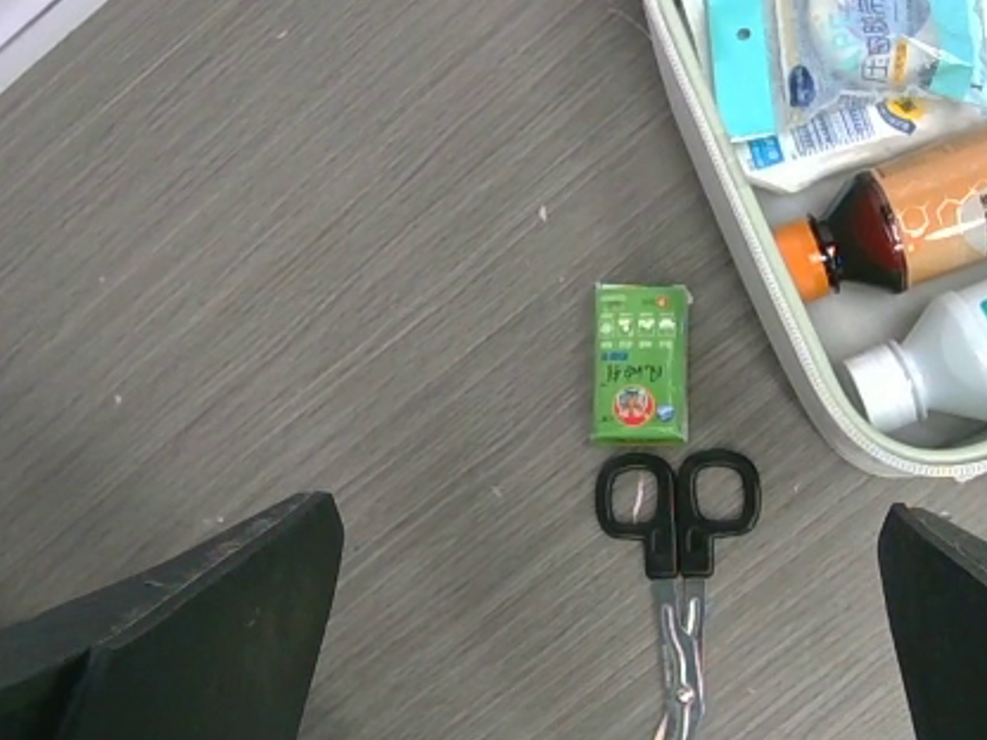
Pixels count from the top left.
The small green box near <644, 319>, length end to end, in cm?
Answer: 5.7 centimetres.
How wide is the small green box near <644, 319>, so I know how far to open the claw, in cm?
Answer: 3.2 centimetres.
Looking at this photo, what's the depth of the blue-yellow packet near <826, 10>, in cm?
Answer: 31.6 centimetres.
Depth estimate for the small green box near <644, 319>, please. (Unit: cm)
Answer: 34.5 centimetres.
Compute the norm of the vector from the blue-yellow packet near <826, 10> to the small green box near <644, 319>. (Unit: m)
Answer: 0.123 metres.
